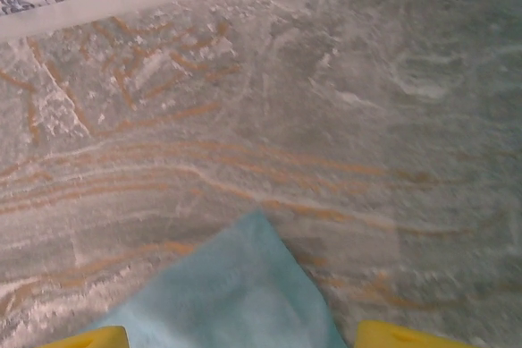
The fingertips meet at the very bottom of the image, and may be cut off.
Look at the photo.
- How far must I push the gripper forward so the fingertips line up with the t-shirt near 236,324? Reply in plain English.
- The along-axis distance from the fingertips to the t-shirt near 236,324 works out to 2.2 cm.
